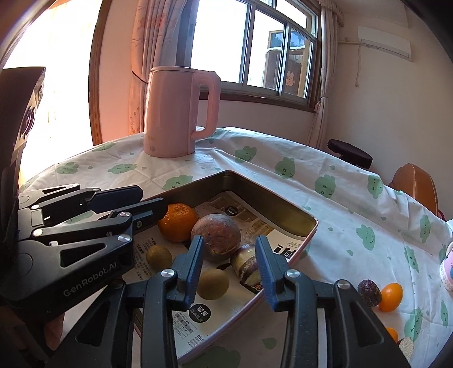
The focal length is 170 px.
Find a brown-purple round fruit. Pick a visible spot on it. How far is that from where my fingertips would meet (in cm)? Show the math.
Where the fingertips would meet: at (229, 242), depth ≈ 12.9 cm
Brown-purple round fruit: at (217, 236), depth ≈ 15.2 cm
Forward = object depth − fingertip depth = 15.2 − 12.9 = 2.3 cm
Right of the fingertips ≈ -1.1 cm
Down from the fingertips ≈ 0.1 cm
Distance = √(forward² + right² + down²) = √(2.3² + (-1.1)² + 0.1²) = 2.6 cm
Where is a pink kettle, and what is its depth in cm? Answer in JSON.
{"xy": [181, 112], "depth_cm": 34.5}
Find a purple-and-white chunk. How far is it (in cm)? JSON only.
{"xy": [245, 266], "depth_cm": 14.0}
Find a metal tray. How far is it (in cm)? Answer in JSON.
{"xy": [272, 205], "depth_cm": 22.2}
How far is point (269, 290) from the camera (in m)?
0.07
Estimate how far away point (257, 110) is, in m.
1.39
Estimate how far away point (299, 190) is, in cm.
31.3
